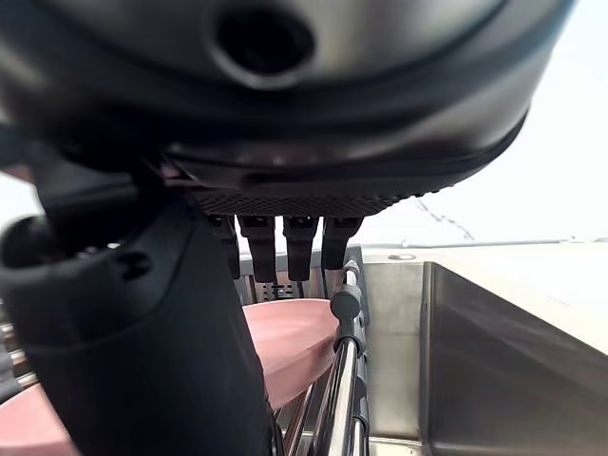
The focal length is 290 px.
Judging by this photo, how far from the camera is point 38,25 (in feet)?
0.12

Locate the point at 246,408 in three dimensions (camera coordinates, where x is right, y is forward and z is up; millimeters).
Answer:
(-13, 64, -38)

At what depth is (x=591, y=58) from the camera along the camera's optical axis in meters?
0.36

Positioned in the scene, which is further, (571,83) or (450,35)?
(571,83)

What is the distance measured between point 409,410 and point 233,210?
384mm

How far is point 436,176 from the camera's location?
0.06 metres

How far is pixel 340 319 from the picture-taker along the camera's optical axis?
15.3 centimetres

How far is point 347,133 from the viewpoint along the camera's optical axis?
52mm

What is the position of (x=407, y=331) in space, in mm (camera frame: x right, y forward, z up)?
(123, 340, -110)

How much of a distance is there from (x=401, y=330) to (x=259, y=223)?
0.904 ft

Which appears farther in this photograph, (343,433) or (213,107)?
(343,433)

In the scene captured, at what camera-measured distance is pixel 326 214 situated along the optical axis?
0.269ft

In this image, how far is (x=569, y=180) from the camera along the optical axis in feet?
1.30

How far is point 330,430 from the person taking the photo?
8.0 centimetres

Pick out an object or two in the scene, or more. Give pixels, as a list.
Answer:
- pink plate [286,347]

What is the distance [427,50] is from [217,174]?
1.64 inches

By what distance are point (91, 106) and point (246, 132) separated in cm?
2.4

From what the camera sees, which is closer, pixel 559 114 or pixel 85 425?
pixel 85 425
